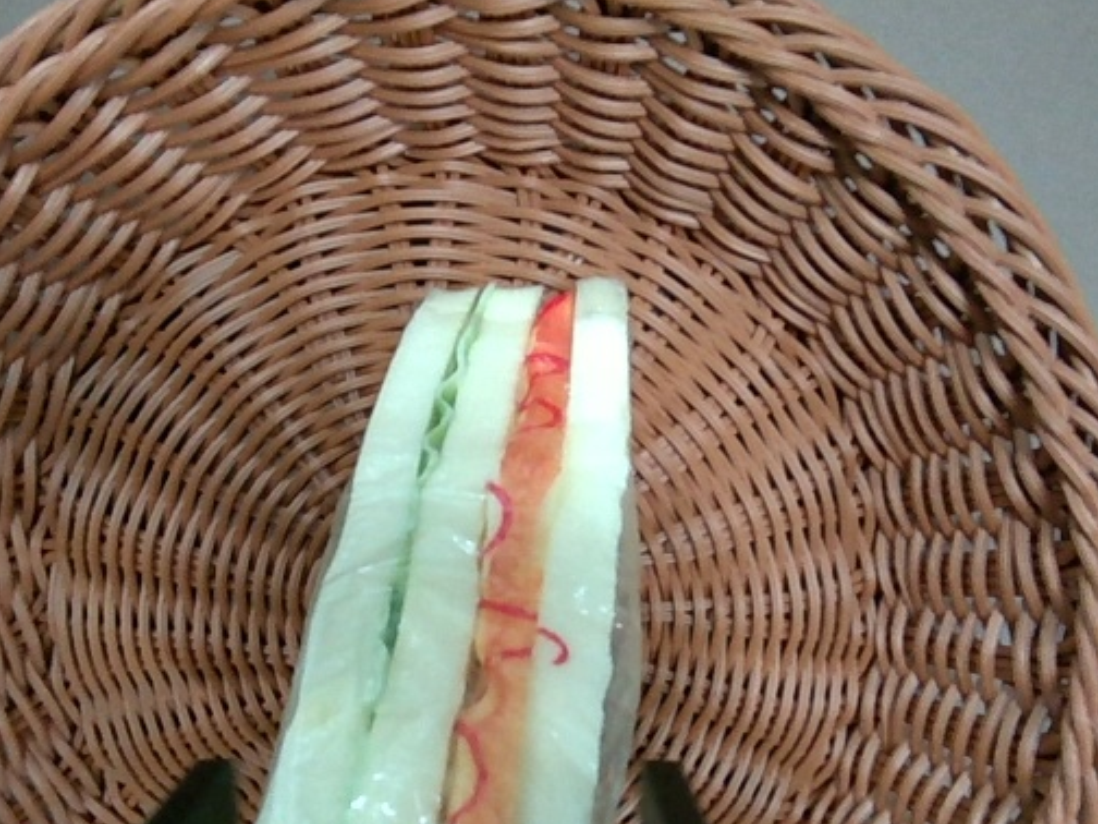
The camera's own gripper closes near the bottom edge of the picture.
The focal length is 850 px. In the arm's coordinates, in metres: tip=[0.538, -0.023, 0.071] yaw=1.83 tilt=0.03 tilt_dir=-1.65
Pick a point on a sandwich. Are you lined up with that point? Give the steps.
Sandwich: pixel (469, 681)
Going straight down, the gripper lands at: (444, 787)
Error right in the image: about 0.007 m
Error up in the image: about 0.032 m
Image right, in the arm's axes = (cos(yaw), sin(yaw)) = (cos(1.83), sin(1.83)) = (-0.256, 0.967)
Image up, in the arm's axes = (-sin(yaw), cos(yaw)) = (-0.967, -0.256)
Move = error right * image right + error up * image up = 0.007 * (-0.256, 0.967) + 0.032 * (-0.967, -0.256) = (-0.033, -0.001) m
New position = tip + move = (0.538, -0.023) + (-0.033, -0.001) = (0.505, -0.024) m
Distance to move = sqrt((-0.033)^2 + (-0.001)^2) = 0.033 m
Lined up (within 0.02 m)? 0.033 >= 0.02, so no
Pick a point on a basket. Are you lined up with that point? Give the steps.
Basket: pixel (66, 419)
Going straight down, the gripper lands at: (444, 787)
Error right in the image: about -0.100 m
Error up in the image: about 0.070 m
Image right, in the arm's axes = (cos(yaw), sin(yaw)) = (cos(1.83), sin(1.83)) = (-0.256, 0.967)
Image up, in the arm's axes = (-sin(yaw), cos(yaw)) = (-0.967, -0.256)
Move = error right * image right + error up * image up = -0.100 * (-0.256, 0.967) + 0.070 * (-0.967, -0.256) = (-0.042, -0.115) m
New position = tip + move = (0.538, -0.023) + (-0.042, -0.115) = (0.496, -0.138) m
Distance to move = sqrt((-0.042)^2 + (-0.115)^2) = 0.122 m
Lined up (within 0.02 m)? 0.122 >= 0.02, so no
